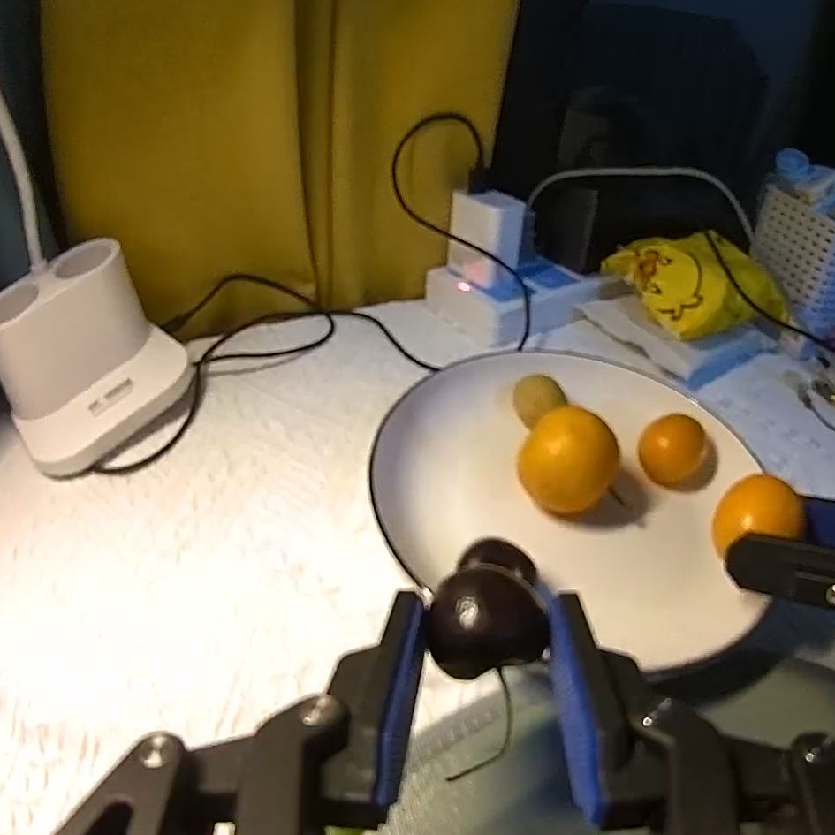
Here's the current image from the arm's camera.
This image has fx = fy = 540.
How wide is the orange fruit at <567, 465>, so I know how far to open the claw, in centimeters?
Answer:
about 3.8 cm
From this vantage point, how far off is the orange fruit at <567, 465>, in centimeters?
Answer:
about 20.4 cm
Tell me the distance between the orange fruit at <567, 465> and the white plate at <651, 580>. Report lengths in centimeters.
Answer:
about 5.9 cm
